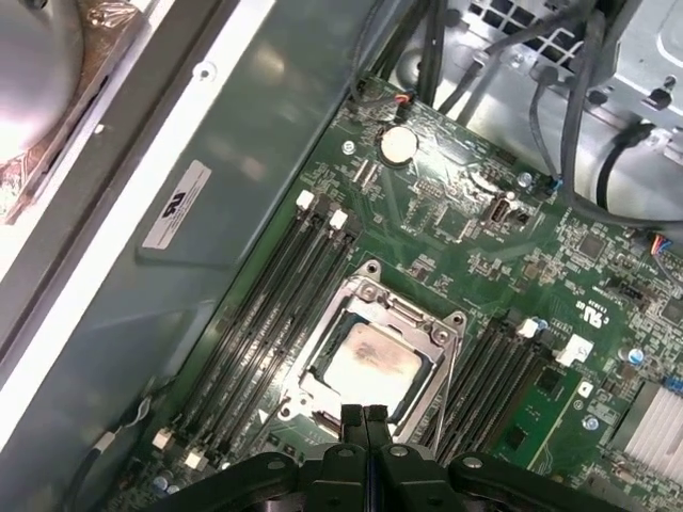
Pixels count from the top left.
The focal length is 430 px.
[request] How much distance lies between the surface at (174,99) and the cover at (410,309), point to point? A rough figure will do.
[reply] 17cm.
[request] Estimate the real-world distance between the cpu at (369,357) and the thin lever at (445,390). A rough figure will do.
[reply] 5cm.
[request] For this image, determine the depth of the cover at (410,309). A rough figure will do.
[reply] 23cm.
